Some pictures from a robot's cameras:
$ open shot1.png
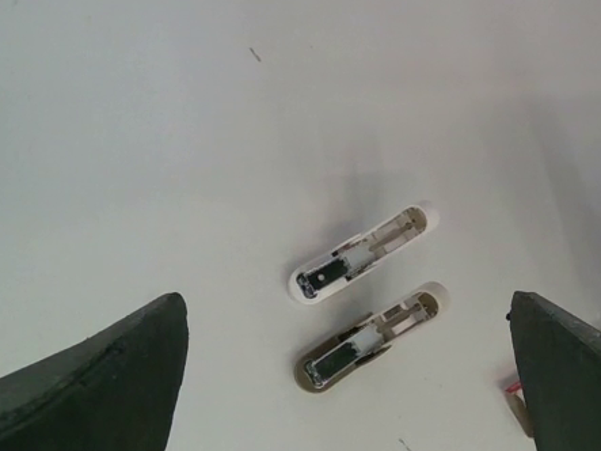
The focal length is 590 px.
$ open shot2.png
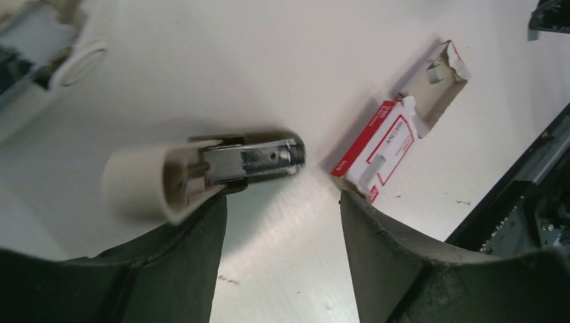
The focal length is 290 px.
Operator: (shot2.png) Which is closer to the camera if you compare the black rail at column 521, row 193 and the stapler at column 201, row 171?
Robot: Measured from the camera, the closer of the black rail at column 521, row 193 and the stapler at column 201, row 171 is the stapler.
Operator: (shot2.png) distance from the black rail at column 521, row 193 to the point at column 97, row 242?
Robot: The distance from the black rail at column 521, row 193 to the point at column 97, row 242 is 39cm.
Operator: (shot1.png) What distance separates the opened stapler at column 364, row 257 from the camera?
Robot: The camera's distance to the opened stapler at column 364, row 257 comes out to 40cm.
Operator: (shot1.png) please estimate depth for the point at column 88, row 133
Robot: From the lens, the point at column 88, row 133 is about 40cm away.
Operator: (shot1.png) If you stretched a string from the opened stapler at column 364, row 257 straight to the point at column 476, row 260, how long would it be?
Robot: The distance of the opened stapler at column 364, row 257 from the point at column 476, row 260 is about 10cm.
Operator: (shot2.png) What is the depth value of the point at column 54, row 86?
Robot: Along the camera's viewing axis, the point at column 54, row 86 is 11cm out.
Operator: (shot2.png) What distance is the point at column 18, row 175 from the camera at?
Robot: Seen from the camera, the point at column 18, row 175 lies at a depth of 11cm.
